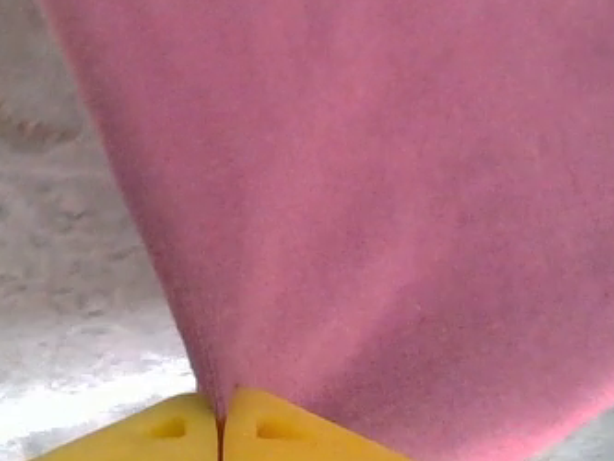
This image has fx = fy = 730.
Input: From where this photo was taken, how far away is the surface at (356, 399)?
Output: Around 18.0 cm
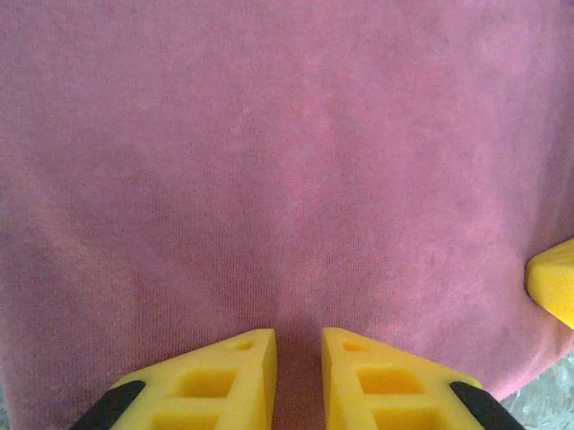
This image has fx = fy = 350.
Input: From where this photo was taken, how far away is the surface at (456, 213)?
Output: Around 13.1 cm
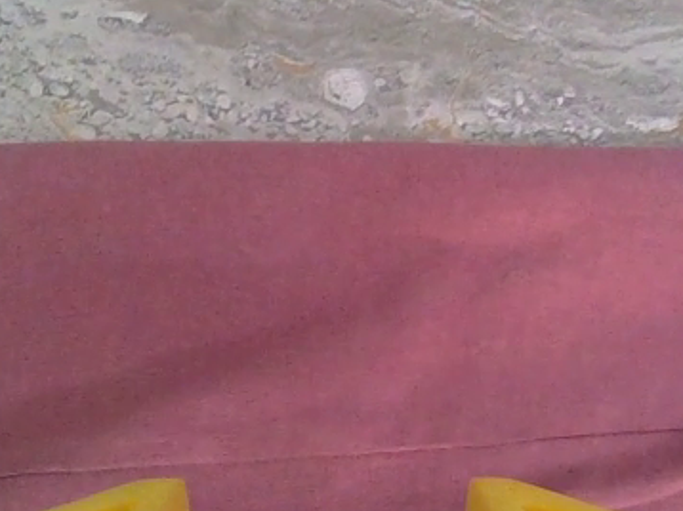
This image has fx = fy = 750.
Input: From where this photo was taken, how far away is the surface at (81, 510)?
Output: Around 8.0 cm
